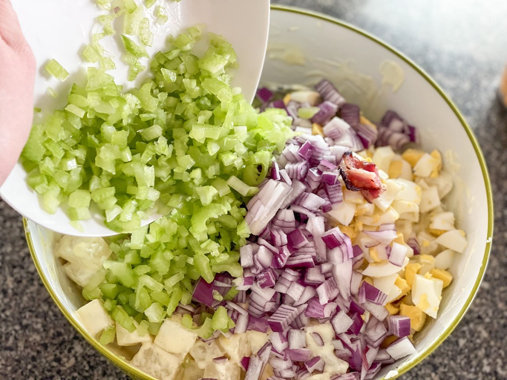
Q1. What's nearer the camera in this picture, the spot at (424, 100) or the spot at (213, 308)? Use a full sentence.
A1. Between the spot at (424, 100) and the spot at (213, 308), the lens is nearest to the spot at (213, 308).

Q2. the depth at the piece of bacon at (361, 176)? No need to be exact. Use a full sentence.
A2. The depth of the piece of bacon at (361, 176) is 17 in.

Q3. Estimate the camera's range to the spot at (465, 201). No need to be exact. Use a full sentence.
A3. Seen from the camera, the spot at (465, 201) lies at a depth of 19 in.

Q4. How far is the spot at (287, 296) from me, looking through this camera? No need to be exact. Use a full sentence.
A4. The depth of the spot at (287, 296) is 17 in.

